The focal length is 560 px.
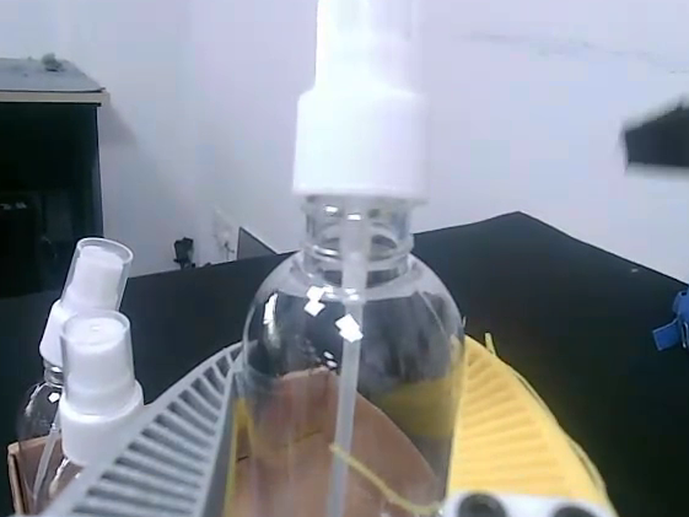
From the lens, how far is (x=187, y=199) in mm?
1643

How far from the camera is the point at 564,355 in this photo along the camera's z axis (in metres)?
0.47

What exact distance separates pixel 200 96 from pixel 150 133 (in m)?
0.19

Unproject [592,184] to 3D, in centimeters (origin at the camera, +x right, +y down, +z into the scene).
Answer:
(32.6, -9.7, 74.0)

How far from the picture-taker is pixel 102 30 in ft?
4.79

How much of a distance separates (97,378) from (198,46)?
1.47 m

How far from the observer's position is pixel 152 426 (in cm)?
9.5

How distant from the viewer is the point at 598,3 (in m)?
0.71

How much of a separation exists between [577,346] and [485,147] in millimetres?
446

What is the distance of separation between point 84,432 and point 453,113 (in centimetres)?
82.8

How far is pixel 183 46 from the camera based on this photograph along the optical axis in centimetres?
150.0

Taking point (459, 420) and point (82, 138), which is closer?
point (459, 420)

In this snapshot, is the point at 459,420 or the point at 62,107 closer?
the point at 459,420

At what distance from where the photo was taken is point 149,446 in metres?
0.09

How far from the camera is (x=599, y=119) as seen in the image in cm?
72.3

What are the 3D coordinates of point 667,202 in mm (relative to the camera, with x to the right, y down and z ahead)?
(382, -67, 669)

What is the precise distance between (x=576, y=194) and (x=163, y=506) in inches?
30.12

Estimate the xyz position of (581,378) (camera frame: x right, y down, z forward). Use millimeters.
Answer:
(184, 93, 440)

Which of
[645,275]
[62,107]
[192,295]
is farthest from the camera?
[62,107]

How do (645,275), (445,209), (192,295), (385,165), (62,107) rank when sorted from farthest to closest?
(62,107) > (445,209) > (645,275) > (192,295) > (385,165)

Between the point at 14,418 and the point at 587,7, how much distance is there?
76.1cm

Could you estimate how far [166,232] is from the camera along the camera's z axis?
167.0cm
